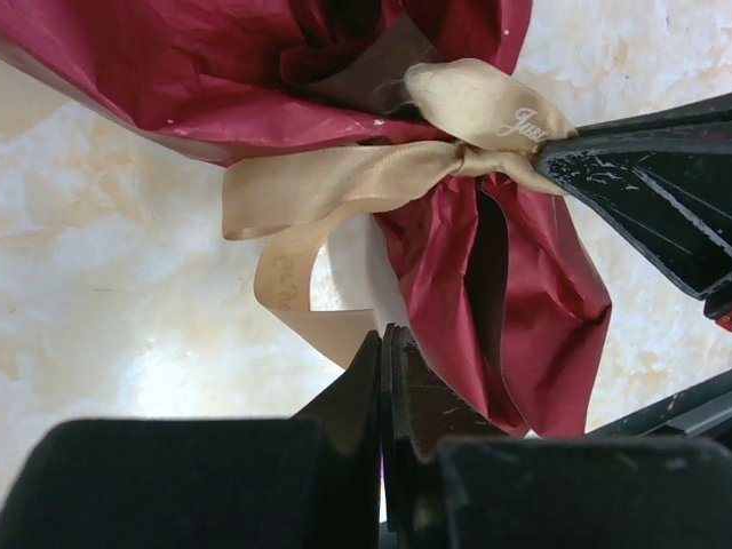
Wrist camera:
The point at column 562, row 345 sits 9.5 inches from the camera.
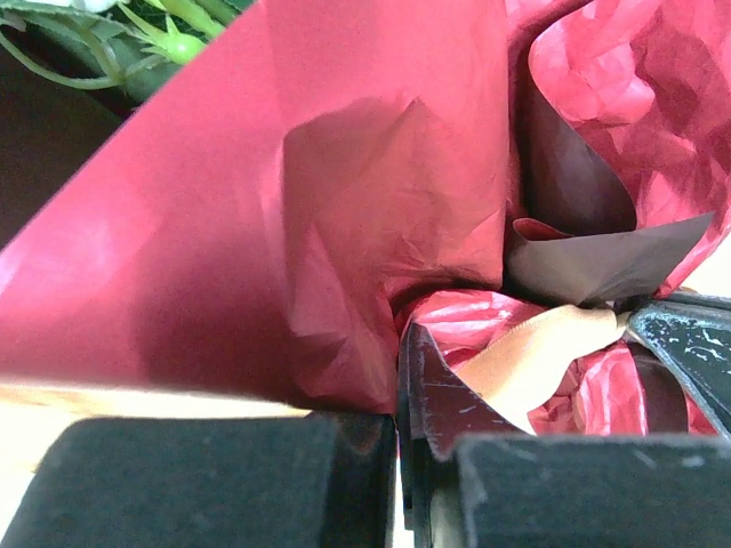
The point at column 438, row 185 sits 5.0 inches from the camera.
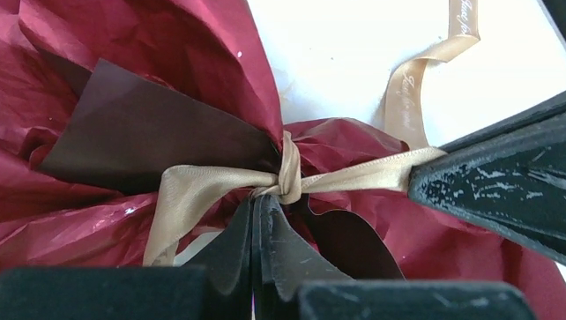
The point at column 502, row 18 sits 13.9 inches from the camera.
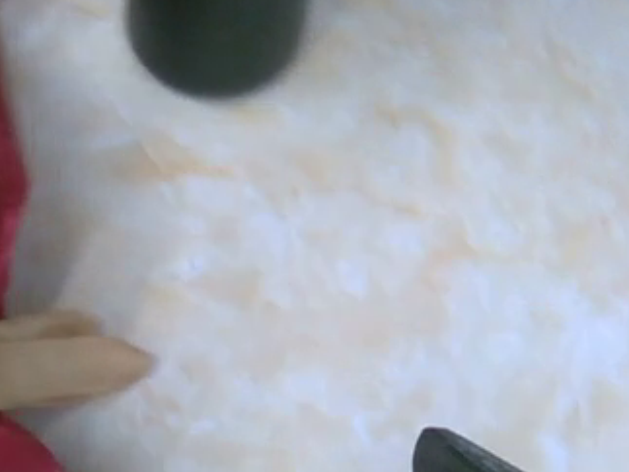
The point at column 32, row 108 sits 17.6 inches from the camera.
